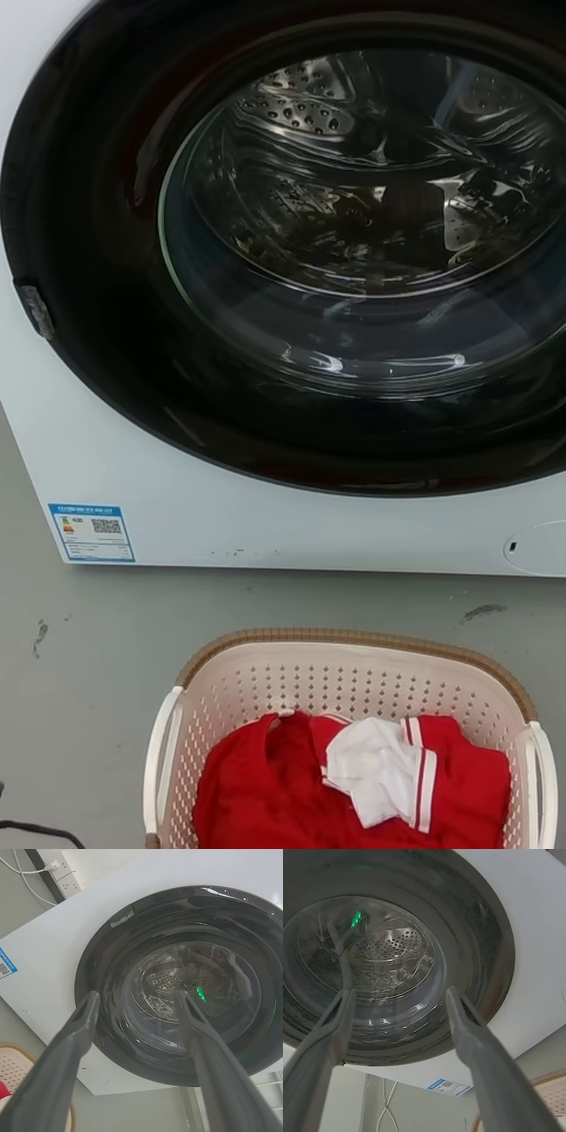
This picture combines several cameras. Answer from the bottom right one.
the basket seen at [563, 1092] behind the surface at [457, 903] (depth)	0.136m
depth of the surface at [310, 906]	0.314m
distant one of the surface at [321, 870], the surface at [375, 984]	The surface at [375, 984]
